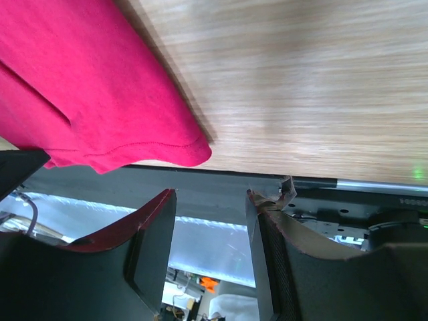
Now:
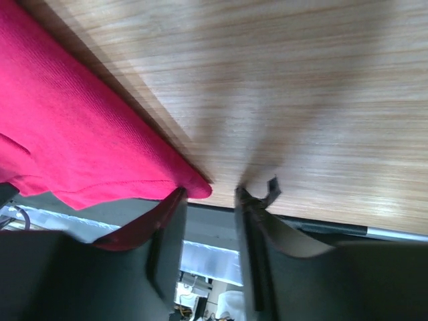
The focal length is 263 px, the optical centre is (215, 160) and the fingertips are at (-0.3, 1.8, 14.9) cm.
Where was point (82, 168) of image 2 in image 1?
[115, 128]
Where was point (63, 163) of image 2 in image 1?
[99, 125]
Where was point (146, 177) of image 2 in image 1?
[162, 140]
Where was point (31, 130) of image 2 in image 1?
[77, 97]
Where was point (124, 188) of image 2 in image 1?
[144, 149]
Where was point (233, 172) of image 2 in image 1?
[234, 130]
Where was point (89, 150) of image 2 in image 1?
[126, 109]
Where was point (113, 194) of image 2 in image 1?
[134, 157]
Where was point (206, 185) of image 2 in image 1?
[207, 147]
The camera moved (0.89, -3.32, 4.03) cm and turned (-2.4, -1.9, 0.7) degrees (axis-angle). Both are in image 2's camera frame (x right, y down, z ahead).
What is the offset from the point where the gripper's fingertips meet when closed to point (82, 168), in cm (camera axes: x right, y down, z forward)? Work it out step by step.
In image 1: (115, 128)
Lens distortion: small
Corrected for the turn = (115, 128) rotated by (2.4, 1.9, -0.7) degrees = (124, 118)
Parallax in y = 118 − 168 = -50 px
Pixels from centre = 118 − 160 = -42 px
Depth = (focal length × move down − pixels from centre × move ahead) ÷ parallax = (263 × (-3.32) − (-42) × 4.03) ÷ (-50) = (-873.16 − (-169.26)) ÷ (-50) = -703.9 ÷ (-50) = 14.1 cm
Right of the camera = (x − centre x) × depth ÷ focal length = (82 − 215) × 14.1 ÷ 263 = -7.1 cm
Down from the camera = (y − centre y) × depth ÷ focal length = (168 − 160) × 14.1 ÷ 263 = 0.4 cm
From the fingertips = (right, down, depth) − fingertips = (-7.1, 0.4, 14.1) − (-0.3, 1.8, 14.9) = (-6.8, -1.4, -0.8) cm
Would closing now pinch that exact spot? no
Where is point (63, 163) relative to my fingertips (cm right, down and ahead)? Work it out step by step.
In image 1: (99, 125)
Lens distortion: small
Corrected for the turn = (99, 125) rotated by (2.4, 1.9, -0.7) degrees = (108, 116)
Parallax in y = 116 − 163 = -47 px
Pixels from centre = 116 − 160 = -44 px
Depth = (focal length × move down − pixels from centre × move ahead) ÷ parallax = (263 × (-3.32) − (-44) × 4.03) ÷ (-47) = (-873.16 − (-177.32)) ÷ (-47) = -695.84 ÷ (-47) = 14.8 cm
Right of the camera = (x − centre x) × depth ÷ focal length = (63 − 215) × 14.8 ÷ 263 = -8.6 cm
Down from the camera = (y − centre y) × depth ÷ focal length = (163 − 160) × 14.8 ÷ 263 = 0.2 cm
From the fingertips = (right, down, depth) − fingertips = (-8.6, 0.2, 14.8) − (-0.3, 1.8, 14.9) = (-8.3, -1.6, -0.1) cm
Would closing now pinch that exact spot? no
